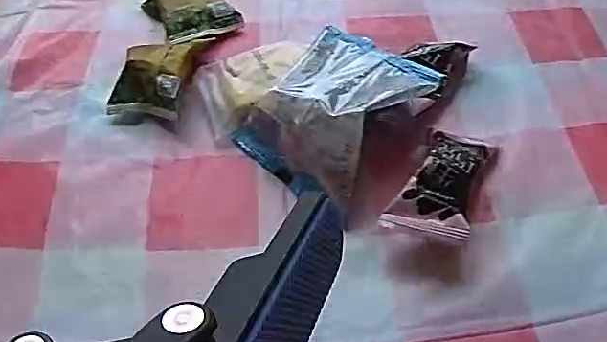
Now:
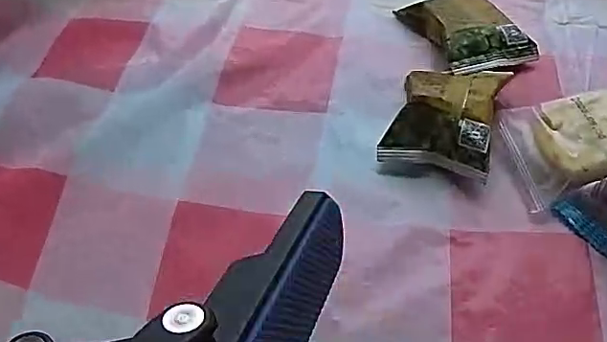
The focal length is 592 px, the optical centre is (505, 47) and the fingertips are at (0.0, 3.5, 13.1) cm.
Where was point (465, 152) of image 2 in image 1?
[163, 99]
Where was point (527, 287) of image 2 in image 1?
[205, 196]
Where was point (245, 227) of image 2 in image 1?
[25, 173]
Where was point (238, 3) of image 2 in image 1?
[32, 15]
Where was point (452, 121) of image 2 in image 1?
[152, 77]
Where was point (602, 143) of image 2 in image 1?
[270, 82]
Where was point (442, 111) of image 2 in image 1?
[144, 71]
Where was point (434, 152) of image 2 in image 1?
[145, 103]
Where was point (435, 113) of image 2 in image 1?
[140, 73]
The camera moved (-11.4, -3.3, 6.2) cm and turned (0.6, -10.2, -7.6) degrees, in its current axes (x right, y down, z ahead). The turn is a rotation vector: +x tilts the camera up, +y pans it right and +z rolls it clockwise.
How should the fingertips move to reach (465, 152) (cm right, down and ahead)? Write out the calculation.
In image 1: (163, 99)
Lens distortion: too large to triangulate
Depth ≈ 23.8 cm
Right of the camera = (x − centre x) × depth / focal length = (465 − 505) × 23.8 / 592 = -1.6 cm
Down from the camera = (y − centre y) × depth / focal length = (152 − 47) × 23.8 / 592 = 4.2 cm
Offset = (right, down, depth) − fingertips = (-1.6, 4.2, 23.8) − (0.0, 3.5, 13.1) = (-1.6, 0.7, 10.7) cm
Is that point where the fingertips would close? no
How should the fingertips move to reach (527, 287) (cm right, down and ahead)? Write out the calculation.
In image 1: (205, 196)
Lens distortion: too large to triangulate
Depth ≈ 21.1 cm
Right of the camera ≈ 0.8 cm
Down from the camera ≈ 9.1 cm
Offset = (right, down, depth) − fingertips = (0.8, 9.1, 21.1) − (0.0, 3.5, 13.1) = (0.8, 5.6, 8.0) cm
Is that point where the fingertips would close? no
